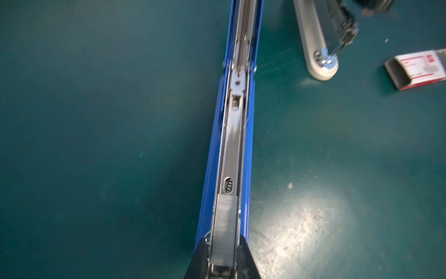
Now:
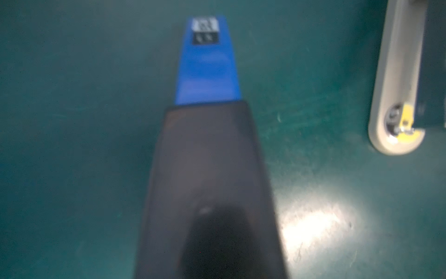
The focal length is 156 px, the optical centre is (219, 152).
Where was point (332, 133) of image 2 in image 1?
[289, 74]
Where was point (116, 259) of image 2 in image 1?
[143, 196]
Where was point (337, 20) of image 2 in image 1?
[272, 14]
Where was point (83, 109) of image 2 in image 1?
[103, 78]
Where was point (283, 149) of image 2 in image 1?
[261, 87]
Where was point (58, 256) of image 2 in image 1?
[81, 209]
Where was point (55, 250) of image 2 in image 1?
[78, 203]
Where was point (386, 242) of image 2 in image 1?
[344, 136]
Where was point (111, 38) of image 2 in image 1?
[124, 31]
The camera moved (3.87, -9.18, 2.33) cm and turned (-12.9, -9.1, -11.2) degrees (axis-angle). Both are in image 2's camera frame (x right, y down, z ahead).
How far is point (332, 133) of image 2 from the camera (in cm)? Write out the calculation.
Same point in image 1: (289, 74)
Lens distortion: small, but non-square pixels can throw off triangulation
Estimated depth ~ 12.7 cm
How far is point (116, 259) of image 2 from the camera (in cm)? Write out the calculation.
Same point in image 1: (143, 196)
Lens distortion: small, but non-square pixels can throw off triangulation
Estimated depth ~ 13.1 cm
